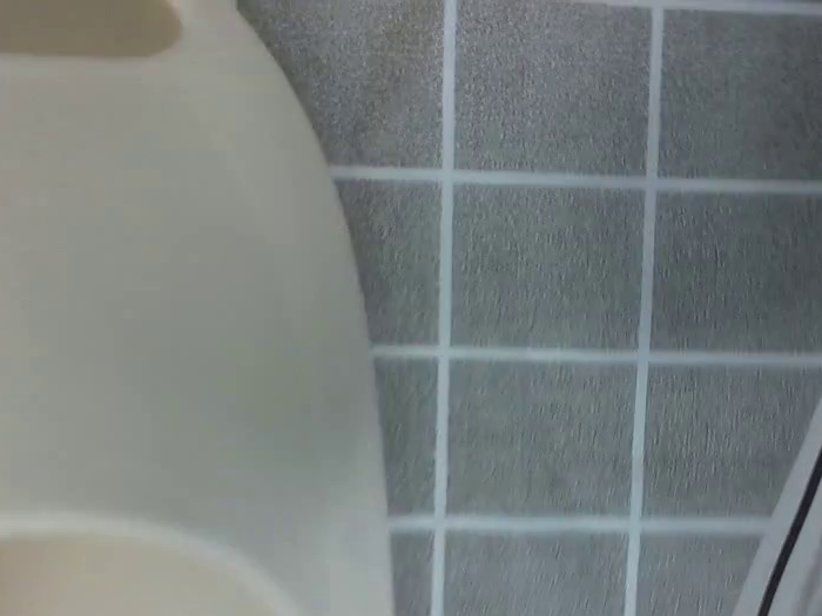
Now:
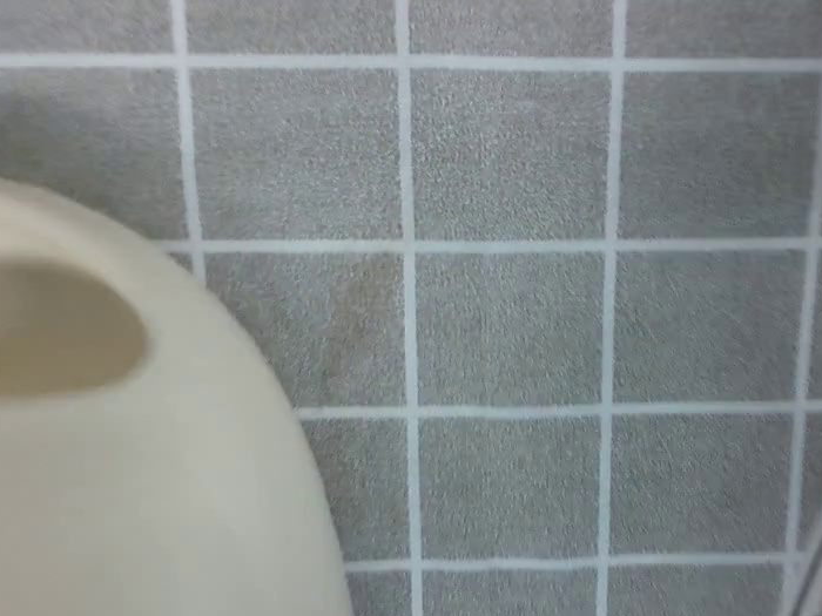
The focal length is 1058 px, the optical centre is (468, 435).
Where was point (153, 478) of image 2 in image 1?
[178, 158]
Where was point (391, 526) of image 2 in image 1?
[419, 306]
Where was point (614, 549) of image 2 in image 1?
[655, 344]
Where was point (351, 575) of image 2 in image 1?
[376, 360]
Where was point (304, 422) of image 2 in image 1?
[334, 178]
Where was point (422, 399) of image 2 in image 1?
[458, 162]
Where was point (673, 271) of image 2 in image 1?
[725, 37]
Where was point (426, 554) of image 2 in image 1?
[455, 340]
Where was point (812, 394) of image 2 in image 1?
out of view
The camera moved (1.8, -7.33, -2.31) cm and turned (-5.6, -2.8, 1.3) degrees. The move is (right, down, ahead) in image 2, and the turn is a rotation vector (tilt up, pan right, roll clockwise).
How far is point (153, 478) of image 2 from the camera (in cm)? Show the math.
Same point in image 1: (178, 158)
Lens distortion: small
Without the rotation = (178, 158) rotated by (5.6, 2.8, -1.3) degrees = (217, 55)
Shift in y = 55 - 478 = -423 px
Pixels from centre = 55 - 435 = -380 px
Depth = (focal length * move down - pixels from centre * move ahead) / shift = (1058 * (-7.33) - (-380) * (-2.31)) / (-423) = (-7755.14 - 877.8) / (-423) = -8632.94 / (-423) = 20.4 cm
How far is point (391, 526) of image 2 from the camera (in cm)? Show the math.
Same point in image 1: (419, 306)
Lens distortion: small
Without the rotation = (419, 306) rotated by (5.6, 2.8, -1.3) degrees = (466, 200)
Shift in y = 200 - 526 = -326 px
Pixels from centre = 200 - 435 = -235 px
Depth = (focal length * move down - pixels from centre * move ahead) / shift = (1058 * (-7.33) - (-235) * (-2.31)) / (-326) = (-7755.14 - 542.85) / (-326) = -8297.99 / (-326) = 25.5 cm
